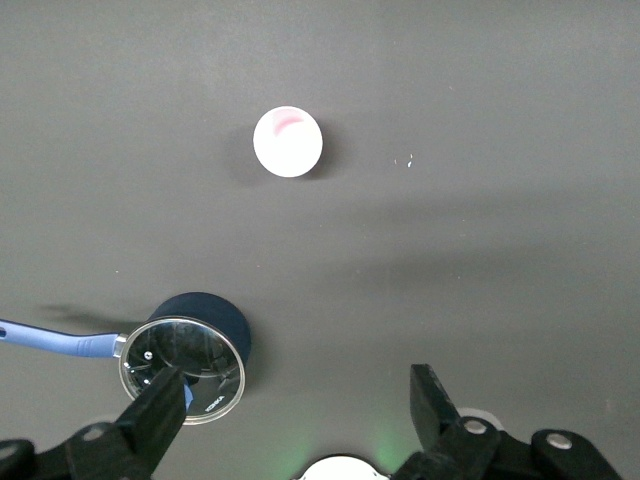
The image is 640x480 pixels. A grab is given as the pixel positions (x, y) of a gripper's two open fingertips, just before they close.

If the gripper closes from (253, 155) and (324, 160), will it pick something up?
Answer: Yes

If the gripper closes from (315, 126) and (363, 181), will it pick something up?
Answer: No

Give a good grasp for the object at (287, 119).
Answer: [[298, 179], [307, 104]]

